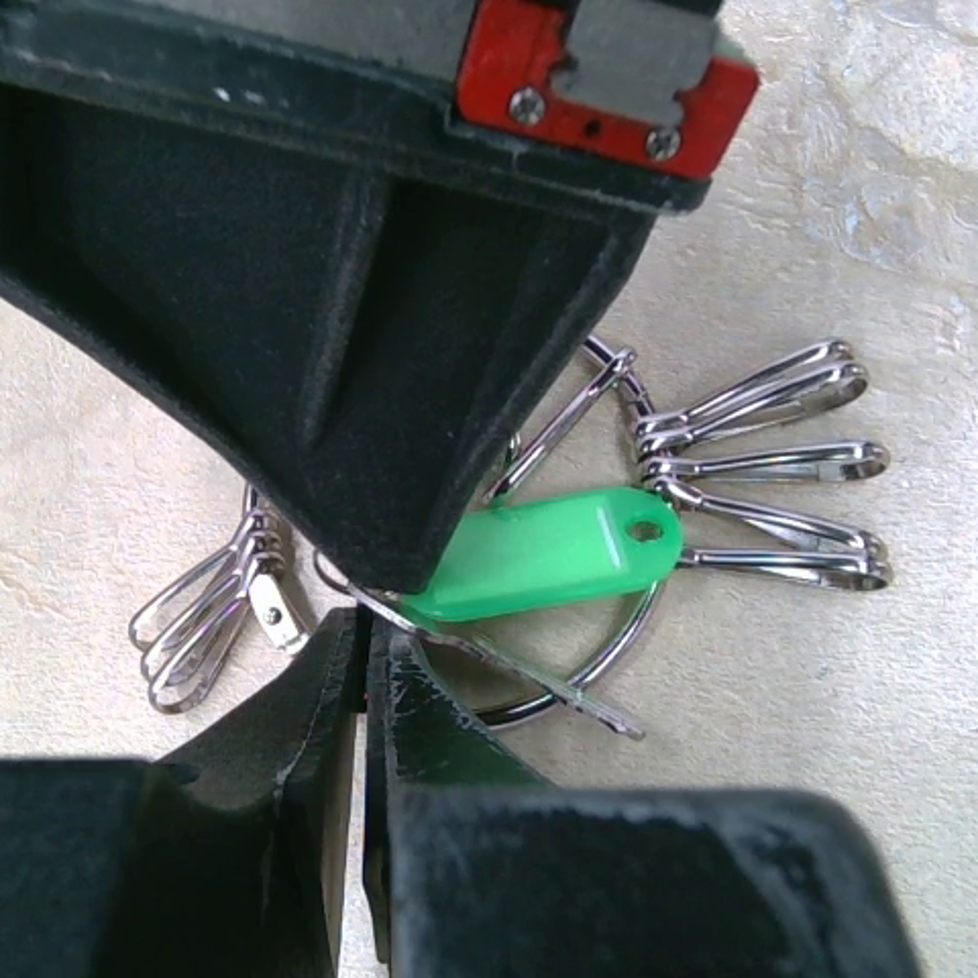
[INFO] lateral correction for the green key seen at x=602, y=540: Right.
